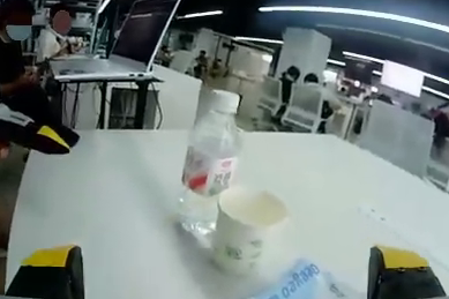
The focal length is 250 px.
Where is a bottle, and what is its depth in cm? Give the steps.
Location: (210, 166)
Opposite edges: (186, 160), (235, 169)
Size in pixels = sqrt((235 - 186)^2 + (169 - 160)^2) = 50 px
Actual size ≈ 5.5 cm
Depth = focal length * actual size / size in pixels = 250 * 5.5 / 50 = 27.5 cm
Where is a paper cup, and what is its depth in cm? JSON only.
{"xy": [251, 215], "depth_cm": 22.2}
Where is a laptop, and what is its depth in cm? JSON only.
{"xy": [148, 21], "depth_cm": 64.4}
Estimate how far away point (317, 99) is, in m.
2.68
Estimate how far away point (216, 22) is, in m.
5.15
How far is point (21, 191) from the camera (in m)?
0.27
